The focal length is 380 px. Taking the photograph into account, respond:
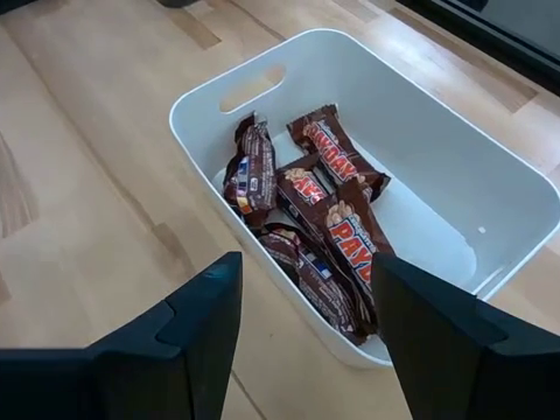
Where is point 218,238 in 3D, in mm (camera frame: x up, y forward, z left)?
(-20, 272, 44)

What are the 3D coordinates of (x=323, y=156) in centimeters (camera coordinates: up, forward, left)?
(3.9, 27.6, -3.2)

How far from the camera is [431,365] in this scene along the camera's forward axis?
7.6 centimetres

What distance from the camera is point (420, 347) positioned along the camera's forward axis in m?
0.079

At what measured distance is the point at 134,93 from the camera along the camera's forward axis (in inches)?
13.75

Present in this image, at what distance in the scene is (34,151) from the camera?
31.8cm

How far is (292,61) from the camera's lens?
266 millimetres

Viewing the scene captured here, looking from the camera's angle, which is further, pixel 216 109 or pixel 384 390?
pixel 216 109

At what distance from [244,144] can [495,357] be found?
22.6cm

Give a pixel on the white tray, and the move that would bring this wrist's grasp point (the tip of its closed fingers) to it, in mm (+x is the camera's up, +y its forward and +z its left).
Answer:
(492, 186), offset (33, 113, -115)

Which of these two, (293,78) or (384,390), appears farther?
(293,78)

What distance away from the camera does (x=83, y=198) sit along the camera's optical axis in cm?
29.2

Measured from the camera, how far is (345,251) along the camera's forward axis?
0.215 metres

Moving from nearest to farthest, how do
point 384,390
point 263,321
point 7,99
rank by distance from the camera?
point 384,390
point 263,321
point 7,99

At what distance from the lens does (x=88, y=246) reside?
0.271 meters

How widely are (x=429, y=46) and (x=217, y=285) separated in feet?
1.240

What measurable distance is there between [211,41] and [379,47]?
0.169 m

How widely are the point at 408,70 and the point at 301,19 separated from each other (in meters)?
0.128
